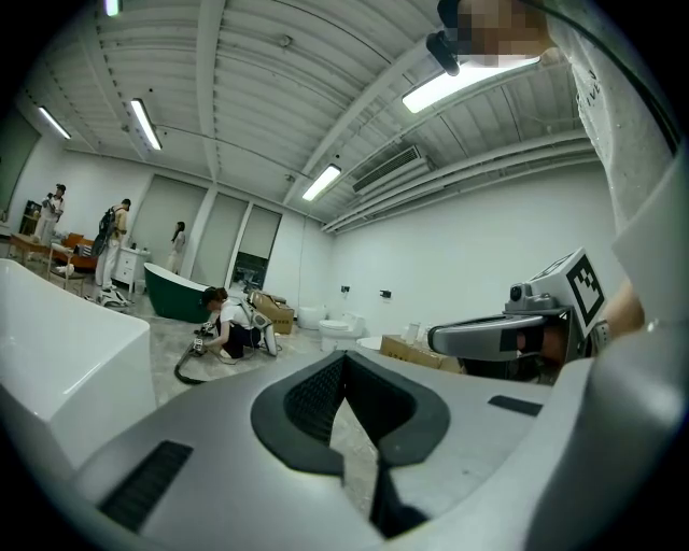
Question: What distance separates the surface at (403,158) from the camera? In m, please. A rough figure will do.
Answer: 1.74 metres.

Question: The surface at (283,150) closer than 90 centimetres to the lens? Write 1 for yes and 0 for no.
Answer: 0

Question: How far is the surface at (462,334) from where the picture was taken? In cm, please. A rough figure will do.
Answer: 11 centimetres.

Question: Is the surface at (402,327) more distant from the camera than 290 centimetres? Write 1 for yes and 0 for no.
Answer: 0

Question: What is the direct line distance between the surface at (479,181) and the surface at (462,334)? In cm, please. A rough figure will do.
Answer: 249 centimetres.

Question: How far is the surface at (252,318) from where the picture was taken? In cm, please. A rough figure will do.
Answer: 162 centimetres.

